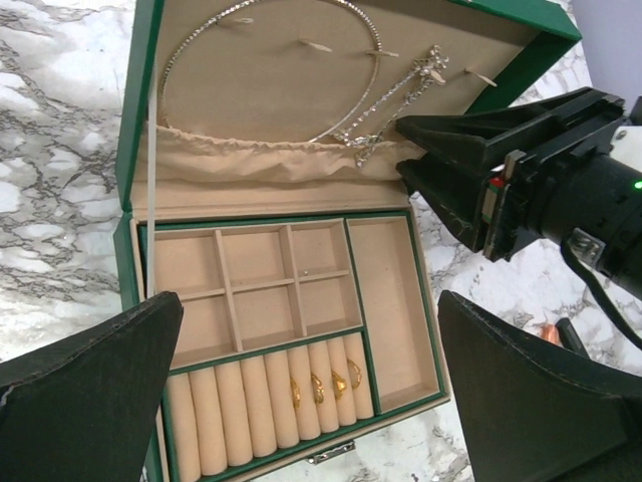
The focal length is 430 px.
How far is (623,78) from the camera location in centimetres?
71.1

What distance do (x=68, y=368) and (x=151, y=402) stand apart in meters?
0.045

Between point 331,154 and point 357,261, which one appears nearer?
point 331,154

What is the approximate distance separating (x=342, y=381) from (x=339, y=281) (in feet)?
0.236

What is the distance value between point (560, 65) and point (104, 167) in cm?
68.9

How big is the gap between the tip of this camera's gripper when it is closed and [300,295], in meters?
0.158

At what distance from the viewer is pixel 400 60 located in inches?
9.27

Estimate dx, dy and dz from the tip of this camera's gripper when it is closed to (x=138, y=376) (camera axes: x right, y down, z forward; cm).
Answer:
(-4.4, 1.5, -3.4)

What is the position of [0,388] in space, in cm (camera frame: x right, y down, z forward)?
(-5.1, 2.3, 6.9)

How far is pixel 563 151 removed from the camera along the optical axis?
0.761ft

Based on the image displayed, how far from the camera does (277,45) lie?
8.03 inches

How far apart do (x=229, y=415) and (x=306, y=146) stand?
6.81 inches

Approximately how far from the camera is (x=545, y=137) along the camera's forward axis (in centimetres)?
25.4

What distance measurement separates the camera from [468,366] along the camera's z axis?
11.6 cm

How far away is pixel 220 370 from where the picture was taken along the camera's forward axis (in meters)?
0.268

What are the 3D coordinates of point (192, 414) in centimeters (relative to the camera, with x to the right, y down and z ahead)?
(-7.6, 10.2, 25.6)

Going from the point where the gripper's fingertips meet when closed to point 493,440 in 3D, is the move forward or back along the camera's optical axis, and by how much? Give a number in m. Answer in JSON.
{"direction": "back", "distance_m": 0.049}

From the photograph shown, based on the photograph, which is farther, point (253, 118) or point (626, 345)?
point (626, 345)

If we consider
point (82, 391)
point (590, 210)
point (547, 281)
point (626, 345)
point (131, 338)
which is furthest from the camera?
point (626, 345)

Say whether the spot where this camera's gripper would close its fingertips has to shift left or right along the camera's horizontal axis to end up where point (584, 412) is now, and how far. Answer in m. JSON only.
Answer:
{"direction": "right", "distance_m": 0.045}

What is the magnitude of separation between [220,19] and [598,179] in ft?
0.671

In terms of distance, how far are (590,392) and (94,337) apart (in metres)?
0.099

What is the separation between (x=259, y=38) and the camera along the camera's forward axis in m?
0.197

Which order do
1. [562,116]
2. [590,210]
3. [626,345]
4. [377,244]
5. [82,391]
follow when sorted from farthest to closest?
[626,345]
[377,244]
[562,116]
[590,210]
[82,391]

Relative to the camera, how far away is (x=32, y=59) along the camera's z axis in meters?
0.303

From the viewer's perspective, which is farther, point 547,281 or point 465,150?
point 547,281

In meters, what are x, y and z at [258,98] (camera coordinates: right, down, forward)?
(-0.033, -0.075, 0.232)
